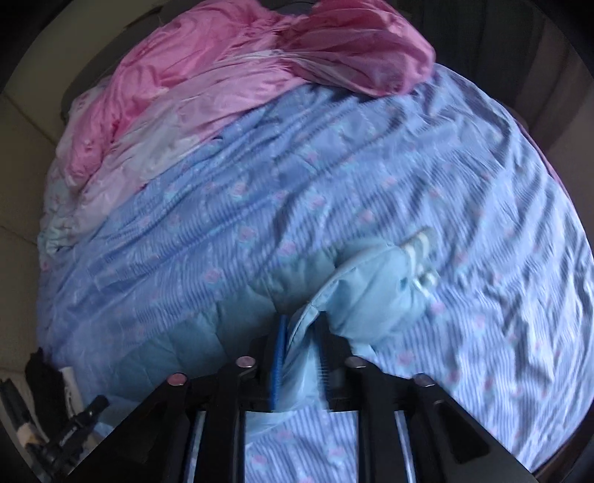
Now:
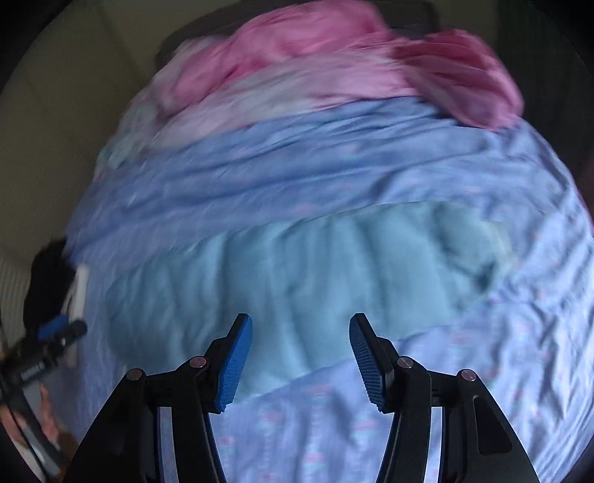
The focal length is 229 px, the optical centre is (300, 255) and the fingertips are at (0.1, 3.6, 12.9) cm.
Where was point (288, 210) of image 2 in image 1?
[199, 278]
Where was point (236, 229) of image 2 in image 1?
[164, 311]
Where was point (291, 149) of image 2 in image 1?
[186, 206]
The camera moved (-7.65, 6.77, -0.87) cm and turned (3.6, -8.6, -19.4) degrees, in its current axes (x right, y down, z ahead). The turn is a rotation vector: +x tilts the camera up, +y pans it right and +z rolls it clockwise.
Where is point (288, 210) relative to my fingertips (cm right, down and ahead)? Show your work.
In image 1: (199, 278)
Lens distortion: too large to triangulate
Estimated depth ~ 29.3 cm
Right of the camera = (x - centre x) * depth / focal length = (288 - 300) * 29.3 / 229 = -1.5 cm
Down from the camera = (y - centre y) * depth / focal length = (210 - 255) * 29.3 / 229 = -5.8 cm
Offset = (right, down, depth) - fingertips = (-1.5, -5.8, 29.3) - (0.1, 3.6, 12.9) = (-1.6, -9.4, 16.4) cm
Between the fingers? no
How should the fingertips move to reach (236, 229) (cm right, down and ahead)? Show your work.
In image 1: (164, 311)
Lens distortion: large, but it mostly cancels out here
Without the rotation = (164, 311) rotated by (-3.6, 8.6, 19.4) degrees = (193, 281)
Shift in y = 281 - 229 = 52 px
Pixels from centre = 281 - 255 = 26 px
Depth = (focal length * move down - pixels from centre * move ahead) / shift = (229 * 6.77 - 26 * (-0.87)) / 52 = (1550.33 - (-22.62)) / 52 = 1572.95 / 52 = 30.2 cm
Right of the camera ~ -8.7 cm
Down from the camera ~ -3.5 cm
Offset = (right, down, depth) - fingertips = (-8.7, -3.5, 30.2) - (0.1, 3.6, 12.9) = (-8.8, -7.1, 17.3) cm
Between the fingers? no
